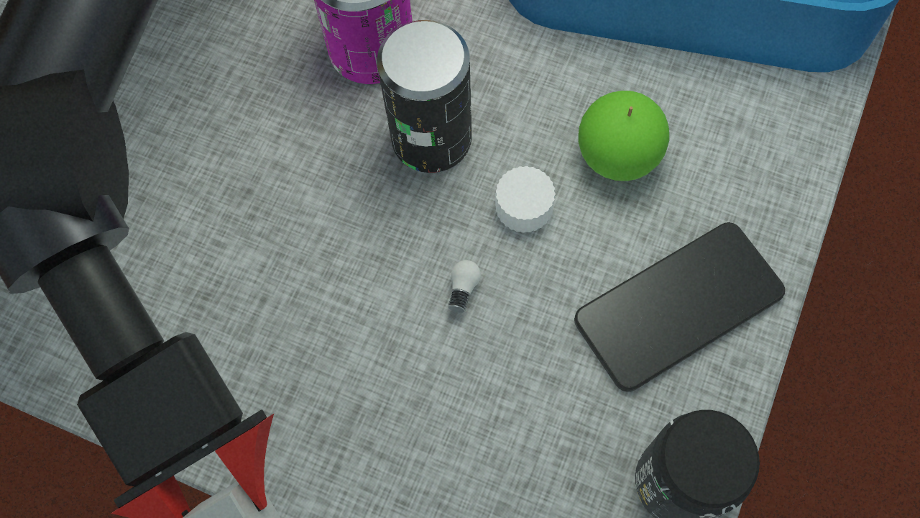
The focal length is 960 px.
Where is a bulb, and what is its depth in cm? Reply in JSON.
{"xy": [463, 284], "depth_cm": 72.6}
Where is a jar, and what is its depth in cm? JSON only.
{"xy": [697, 467], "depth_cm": 59.1}
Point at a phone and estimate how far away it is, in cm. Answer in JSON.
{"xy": [678, 306], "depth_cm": 72.6}
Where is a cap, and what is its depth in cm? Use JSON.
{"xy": [525, 198], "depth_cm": 74.4}
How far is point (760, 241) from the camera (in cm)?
75.3
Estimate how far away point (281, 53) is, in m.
0.827
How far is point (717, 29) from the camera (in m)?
0.782
